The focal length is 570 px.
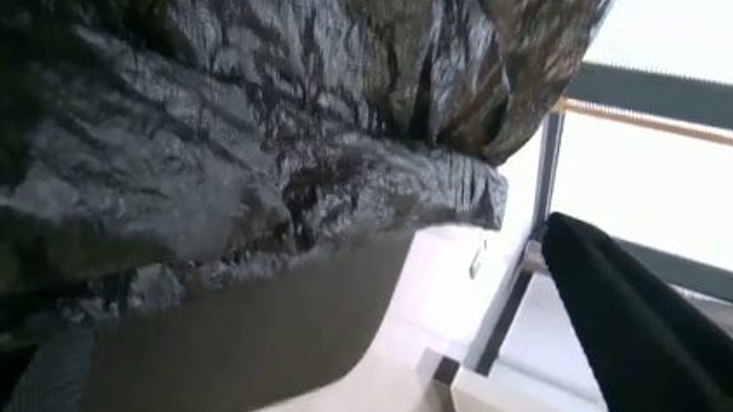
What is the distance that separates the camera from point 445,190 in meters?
0.240

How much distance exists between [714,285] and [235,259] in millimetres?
3655

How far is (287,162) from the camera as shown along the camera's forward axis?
0.498ft

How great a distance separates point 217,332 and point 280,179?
0.184 ft

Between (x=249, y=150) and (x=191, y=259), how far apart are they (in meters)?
0.036

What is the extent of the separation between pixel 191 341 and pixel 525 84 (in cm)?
19.3

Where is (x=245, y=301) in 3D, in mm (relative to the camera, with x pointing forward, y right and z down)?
(176, -39, 30)

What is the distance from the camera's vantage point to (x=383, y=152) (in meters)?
0.189

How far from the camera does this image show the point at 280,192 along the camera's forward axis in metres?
0.147

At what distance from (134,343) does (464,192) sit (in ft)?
0.552

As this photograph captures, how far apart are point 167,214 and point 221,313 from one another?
73 millimetres

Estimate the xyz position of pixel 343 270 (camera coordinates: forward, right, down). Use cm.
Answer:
(23.5, -1.0, 2.7)

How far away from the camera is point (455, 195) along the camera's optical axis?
256mm

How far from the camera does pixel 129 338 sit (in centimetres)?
13.6

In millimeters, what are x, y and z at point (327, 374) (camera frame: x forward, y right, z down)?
(275, -20, 83)

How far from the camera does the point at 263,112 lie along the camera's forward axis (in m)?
0.147

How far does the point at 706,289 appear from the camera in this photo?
127.13 inches

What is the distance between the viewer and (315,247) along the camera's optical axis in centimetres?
15.6
